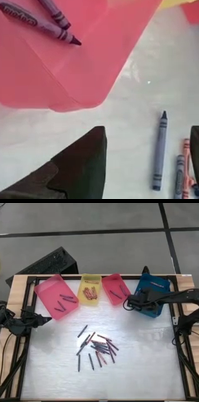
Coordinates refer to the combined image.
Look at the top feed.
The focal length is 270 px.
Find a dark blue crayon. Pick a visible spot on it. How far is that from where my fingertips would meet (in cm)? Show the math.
Where the fingertips would meet: at (148, 139), depth ≈ 11.0 cm
Dark blue crayon: at (158, 147), depth ≈ 30.4 cm
Forward = object depth − fingertip depth = 30.4 − 11.0 = 19.4 cm
Right of the fingertips ≈ 3.0 cm
Down from the fingertips ≈ 4.3 cm
Distance = √(forward² + right² + down²) = √(19.4² + 3.0² + 4.3²) = 20.1 cm
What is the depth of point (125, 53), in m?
0.175
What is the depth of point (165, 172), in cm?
31.6
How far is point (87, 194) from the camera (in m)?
0.075
